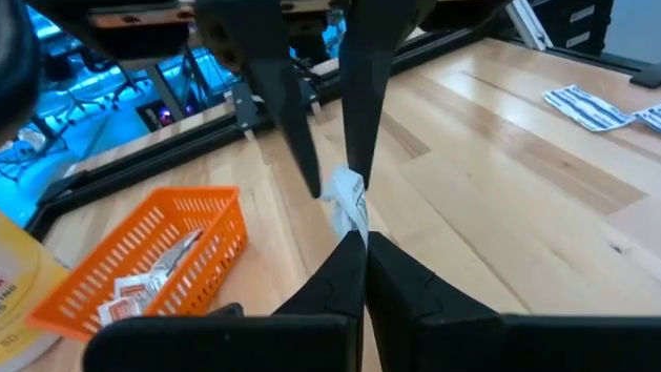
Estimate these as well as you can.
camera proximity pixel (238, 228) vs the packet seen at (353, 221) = the packet seen at (353, 221)
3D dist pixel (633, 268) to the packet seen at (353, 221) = 0.216 metres
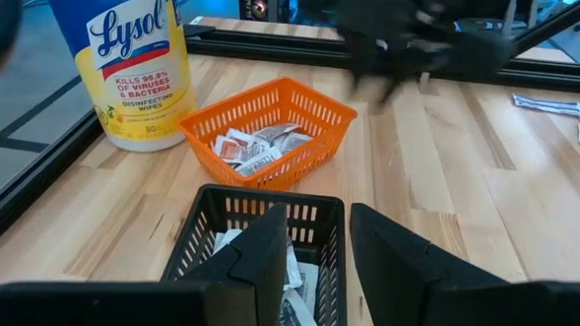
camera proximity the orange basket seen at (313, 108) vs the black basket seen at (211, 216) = the black basket
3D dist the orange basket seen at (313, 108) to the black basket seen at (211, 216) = 0.182 metres
